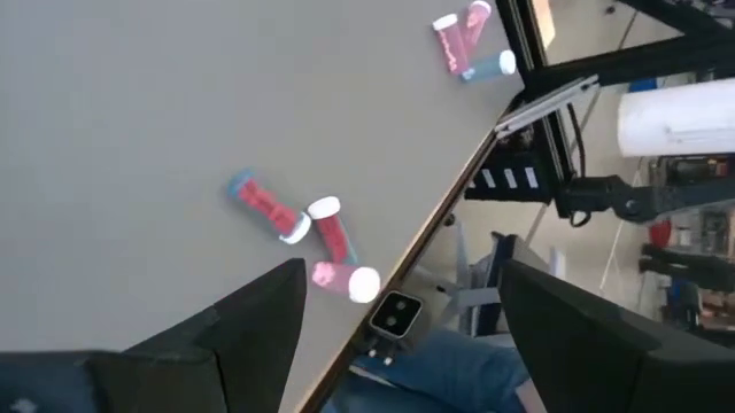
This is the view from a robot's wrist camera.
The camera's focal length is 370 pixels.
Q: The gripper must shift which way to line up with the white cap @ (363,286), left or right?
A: Left.
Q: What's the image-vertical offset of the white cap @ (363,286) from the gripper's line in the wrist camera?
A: I'd say 9.4 cm down.
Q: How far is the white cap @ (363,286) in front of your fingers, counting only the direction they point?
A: 14.7 cm along the approach axis.
